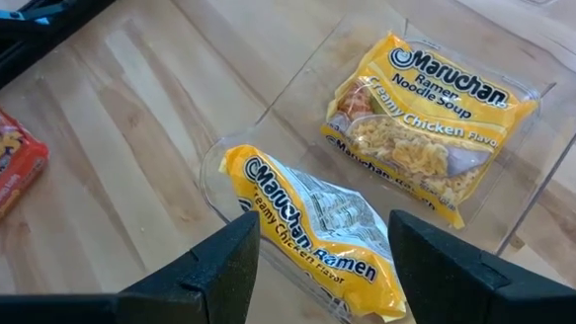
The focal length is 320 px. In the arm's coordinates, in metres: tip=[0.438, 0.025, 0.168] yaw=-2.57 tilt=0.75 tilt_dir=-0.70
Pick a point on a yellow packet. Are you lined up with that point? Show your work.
Yellow packet: pixel (433, 115)
Where the gripper would land if lowered straight down: (353, 248)
Error right in the picture ≈ 0.060 m
Error up in the picture ≈ 0.110 m
Picture right, in the arm's axes = (cos(yaw), sin(yaw)) = (cos(-2.57), sin(-2.57)) = (-0.841, -0.541)
Picture up, in the arm's axes = (-sin(yaw), cos(yaw)) = (0.541, -0.841)
Move = error right × picture right + error up × picture up = 0.060 × (-0.841, -0.541) + 0.110 × (0.541, -0.841) = (0.009, -0.125) m
Goal = tip + move = (0.438, 0.025) + (0.009, -0.125) = (0.447, -0.100) m
Length of the move = √(0.009² + (-0.125)²) = 0.125 m
Lined up (within 0.02 m)? 0.125 ≥ 0.02, so no
